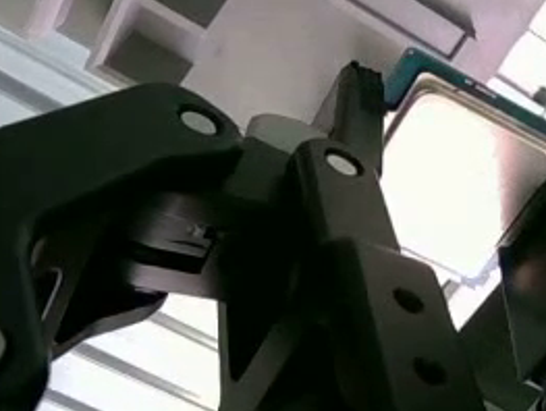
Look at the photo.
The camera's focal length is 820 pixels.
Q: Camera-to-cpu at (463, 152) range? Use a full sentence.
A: In this image, the depth of the cpu at (463, 152) is roughly 141 mm.
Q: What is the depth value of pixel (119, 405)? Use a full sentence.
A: The depth of pixel (119, 405) is 463 mm.
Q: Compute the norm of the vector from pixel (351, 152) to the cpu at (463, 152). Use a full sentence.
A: The distance separating pixel (351, 152) and the cpu at (463, 152) is roughly 34 mm.
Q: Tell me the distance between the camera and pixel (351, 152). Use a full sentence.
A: Pixel (351, 152) appears at a camera distance of 116 mm.
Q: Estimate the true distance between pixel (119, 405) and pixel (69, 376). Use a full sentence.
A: Pixel (119, 405) and pixel (69, 376) are 31 mm apart.
